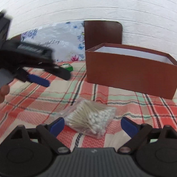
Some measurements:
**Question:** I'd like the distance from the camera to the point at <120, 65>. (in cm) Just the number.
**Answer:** 25.7

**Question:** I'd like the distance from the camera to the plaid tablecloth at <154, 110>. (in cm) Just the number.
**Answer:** 19.7

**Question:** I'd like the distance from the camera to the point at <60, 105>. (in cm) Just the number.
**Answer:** 23.6

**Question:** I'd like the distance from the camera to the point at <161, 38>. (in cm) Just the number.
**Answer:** 45.3

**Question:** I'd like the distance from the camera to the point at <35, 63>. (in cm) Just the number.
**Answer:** 11.9

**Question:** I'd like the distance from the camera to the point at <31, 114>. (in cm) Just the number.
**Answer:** 20.6

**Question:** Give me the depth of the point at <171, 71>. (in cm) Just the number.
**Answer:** 19.9

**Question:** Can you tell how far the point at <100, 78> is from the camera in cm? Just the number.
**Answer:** 30.9

